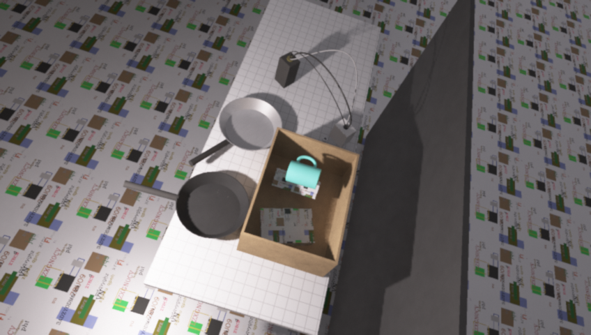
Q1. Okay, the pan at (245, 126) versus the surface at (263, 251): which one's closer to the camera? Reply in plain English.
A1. Between the surface at (263, 251) and the pan at (245, 126), the nearer to the camera turns out to be the surface at (263, 251).

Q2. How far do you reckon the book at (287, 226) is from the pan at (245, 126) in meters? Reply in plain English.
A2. The segment joining the book at (287, 226) and the pan at (245, 126) has a length of 0.43 m.

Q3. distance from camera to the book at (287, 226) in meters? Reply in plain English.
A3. Along the camera's viewing axis, the book at (287, 226) is 1.35 m out.

